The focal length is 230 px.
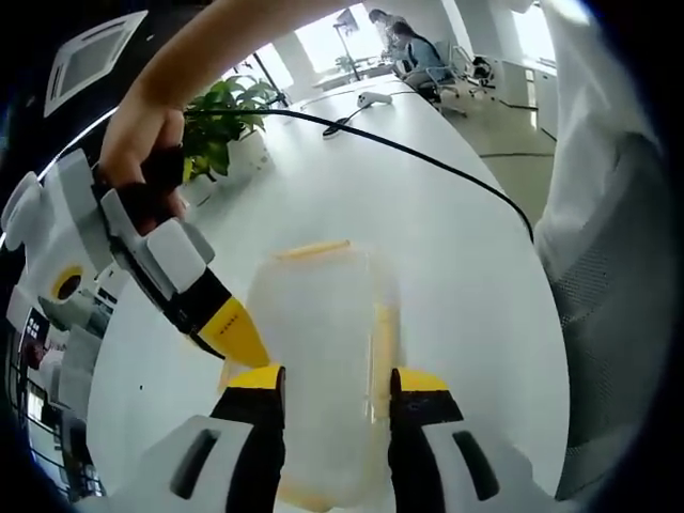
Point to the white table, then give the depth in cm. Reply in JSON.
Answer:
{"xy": [450, 246], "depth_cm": 21.9}

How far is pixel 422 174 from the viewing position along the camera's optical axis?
30.7 centimetres

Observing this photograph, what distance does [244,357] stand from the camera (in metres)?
0.108

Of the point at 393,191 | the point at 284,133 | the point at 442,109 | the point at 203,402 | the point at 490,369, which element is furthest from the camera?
the point at 442,109

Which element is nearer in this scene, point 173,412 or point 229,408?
point 229,408

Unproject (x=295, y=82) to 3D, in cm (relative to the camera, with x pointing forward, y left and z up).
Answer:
(306.6, 79.7, 328.1)

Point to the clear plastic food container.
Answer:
[321,363]

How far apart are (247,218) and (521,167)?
2.006 metres

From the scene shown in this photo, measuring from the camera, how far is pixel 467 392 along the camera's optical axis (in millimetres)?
134

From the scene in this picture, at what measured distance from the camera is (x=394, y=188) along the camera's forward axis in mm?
309

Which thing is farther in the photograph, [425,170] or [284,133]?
[284,133]

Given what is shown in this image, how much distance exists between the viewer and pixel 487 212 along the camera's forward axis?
0.733ft

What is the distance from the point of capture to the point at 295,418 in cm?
16.3

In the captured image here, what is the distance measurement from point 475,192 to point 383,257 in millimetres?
156

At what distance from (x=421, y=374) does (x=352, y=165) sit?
388 millimetres

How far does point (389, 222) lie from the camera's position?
0.271 m

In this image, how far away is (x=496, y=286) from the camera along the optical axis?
0.173 metres

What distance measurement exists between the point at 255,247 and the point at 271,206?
0.103 meters

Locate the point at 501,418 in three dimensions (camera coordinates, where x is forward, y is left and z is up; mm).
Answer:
(107, -123, -117)
